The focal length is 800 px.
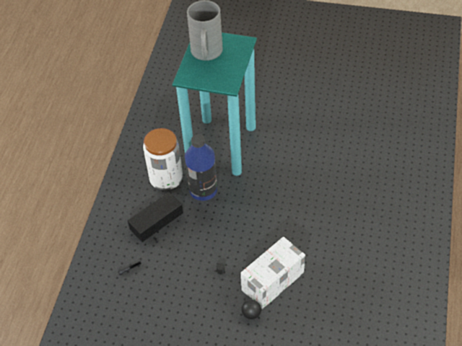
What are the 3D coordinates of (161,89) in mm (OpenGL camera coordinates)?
(-188, 227, -2153)

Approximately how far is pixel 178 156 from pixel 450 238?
2.149 ft

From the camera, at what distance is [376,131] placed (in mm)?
2032

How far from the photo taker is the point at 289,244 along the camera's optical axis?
5.721 ft

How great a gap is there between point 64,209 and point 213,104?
971 millimetres

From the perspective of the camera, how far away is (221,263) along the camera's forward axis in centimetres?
178.5

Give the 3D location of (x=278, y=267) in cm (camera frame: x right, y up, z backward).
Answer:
(10.1, -20.3, -170.8)

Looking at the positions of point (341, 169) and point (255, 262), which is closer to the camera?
point (255, 262)

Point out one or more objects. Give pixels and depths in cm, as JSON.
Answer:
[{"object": "block", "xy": [155, 216], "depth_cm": 184.8}, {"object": "mug", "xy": [205, 32], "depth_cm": 170.9}]

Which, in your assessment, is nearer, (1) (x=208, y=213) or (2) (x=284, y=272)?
(2) (x=284, y=272)

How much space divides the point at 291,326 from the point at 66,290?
50.5 cm

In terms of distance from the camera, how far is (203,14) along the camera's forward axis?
177.4 centimetres

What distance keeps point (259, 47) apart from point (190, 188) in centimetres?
54.2

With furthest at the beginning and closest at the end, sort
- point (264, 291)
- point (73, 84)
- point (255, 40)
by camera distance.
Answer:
point (73, 84), point (255, 40), point (264, 291)

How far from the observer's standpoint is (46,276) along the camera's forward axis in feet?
8.798

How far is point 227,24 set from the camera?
230.4 centimetres

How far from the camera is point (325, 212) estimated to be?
1.884 meters

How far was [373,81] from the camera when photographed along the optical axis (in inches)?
84.32
